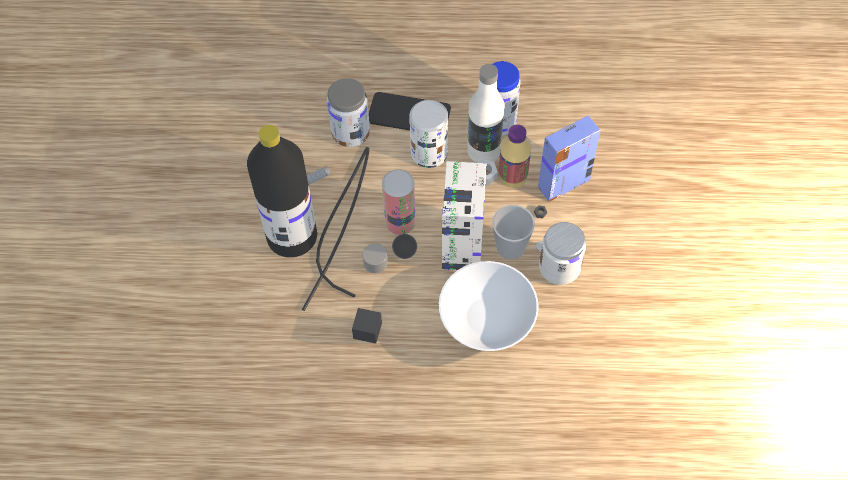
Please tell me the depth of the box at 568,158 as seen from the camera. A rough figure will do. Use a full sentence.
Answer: The box at 568,158 sits 1.9 meters from the camera.
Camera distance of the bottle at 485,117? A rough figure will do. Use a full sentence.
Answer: From the look of it, the bottle at 485,117 is 1.9 meters from the camera.
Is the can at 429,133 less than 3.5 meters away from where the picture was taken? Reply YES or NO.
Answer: YES
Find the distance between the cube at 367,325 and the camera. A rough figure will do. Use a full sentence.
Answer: Measured from the camera, the cube at 367,325 is 1.9 meters away.
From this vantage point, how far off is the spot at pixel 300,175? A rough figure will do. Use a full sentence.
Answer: The spot at pixel 300,175 appears at a camera distance of 1.8 meters.
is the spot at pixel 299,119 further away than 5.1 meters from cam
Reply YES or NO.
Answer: NO
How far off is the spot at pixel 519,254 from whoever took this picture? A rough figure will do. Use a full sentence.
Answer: In this image, the depth of the spot at pixel 519,254 is roughly 2.0 meters.
